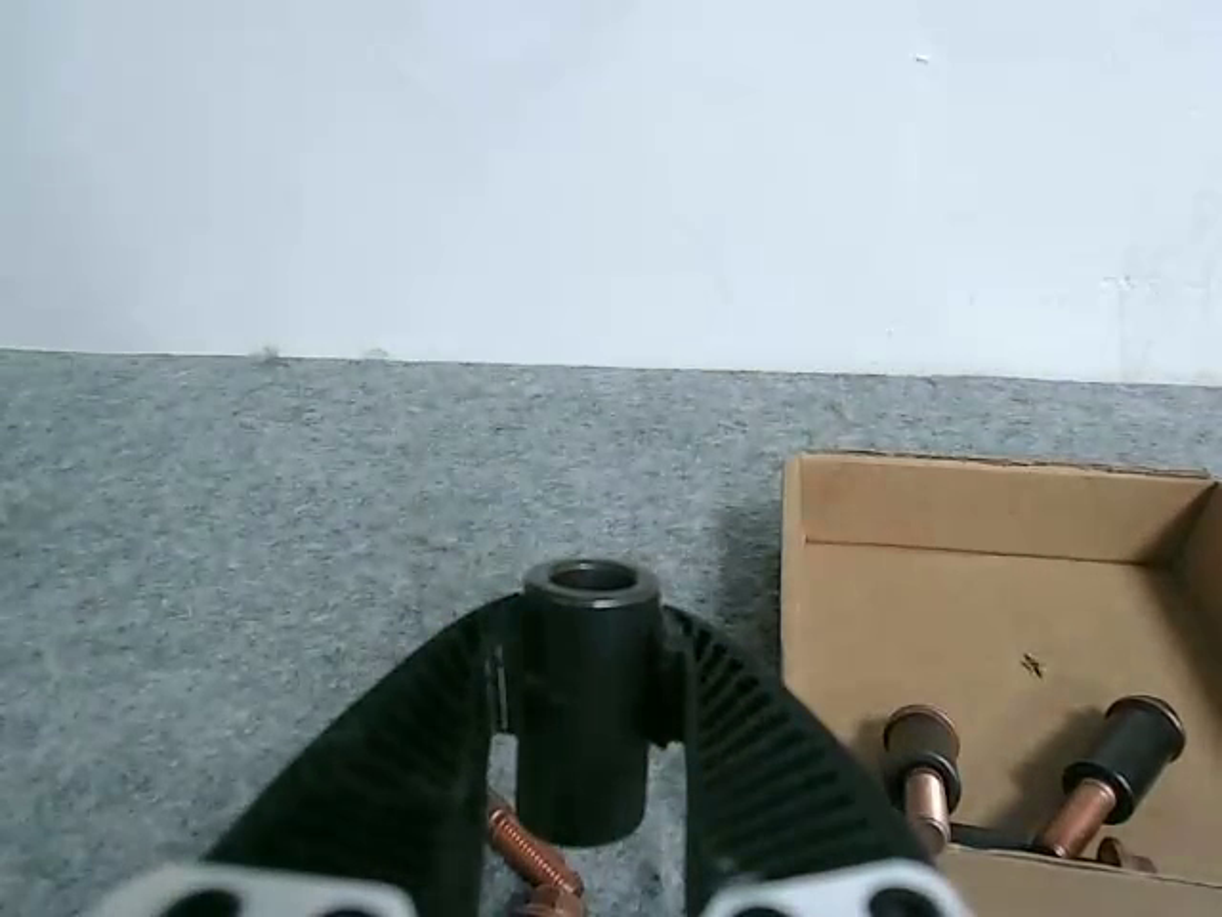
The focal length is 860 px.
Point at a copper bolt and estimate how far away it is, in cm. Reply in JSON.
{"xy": [531, 858], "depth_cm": 21.9}
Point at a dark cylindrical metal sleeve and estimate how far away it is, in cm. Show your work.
Pixel: (592, 612)
Edge pixels: (584, 845), (591, 561)
Apparent span = sqrt((591 - 584)**2 + (845 - 561)**2) = 284 px
Physical span ~ 4.0 cm
Depth = focal length * physical span / apparent span = 860 * 4.0 / 284 = 12.1 cm
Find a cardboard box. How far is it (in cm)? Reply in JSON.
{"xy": [1016, 597], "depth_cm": 30.9}
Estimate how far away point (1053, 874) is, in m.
0.191
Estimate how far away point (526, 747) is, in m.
0.122
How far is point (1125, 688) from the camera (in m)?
0.272
